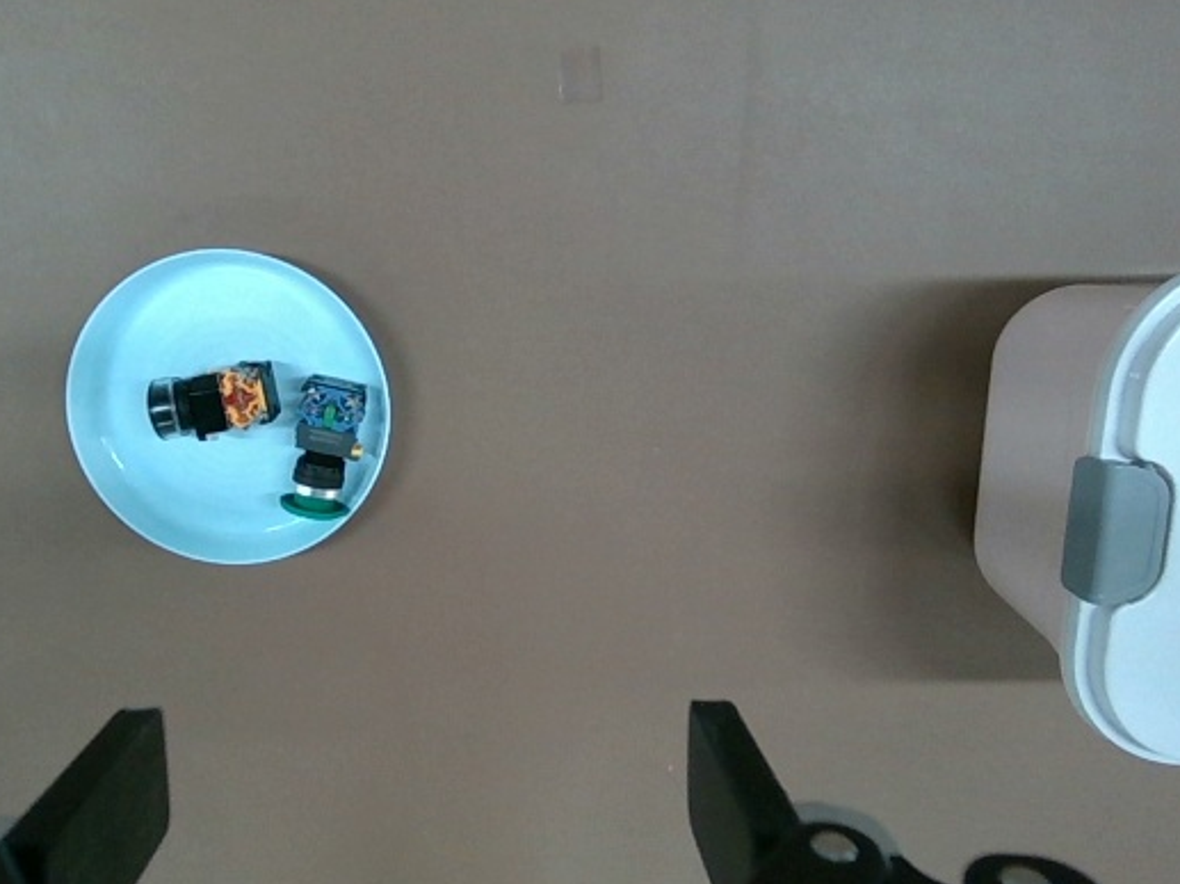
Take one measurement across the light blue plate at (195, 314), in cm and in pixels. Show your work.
True span: about 18.3 cm
Edges: (228, 250), (228, 563)
Span in the image = 563 - 250 = 313 px
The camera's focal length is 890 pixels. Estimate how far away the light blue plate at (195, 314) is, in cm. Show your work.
Depth = focal length * true span / span in the image = 890 * 18.3 / 313 = 52.0 cm
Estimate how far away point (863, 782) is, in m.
0.58
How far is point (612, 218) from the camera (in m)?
0.51
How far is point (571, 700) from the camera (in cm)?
56.4
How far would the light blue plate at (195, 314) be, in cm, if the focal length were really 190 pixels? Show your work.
Depth = focal length * true span / span in the image = 190 * 18.3 / 313 = 11.1 cm
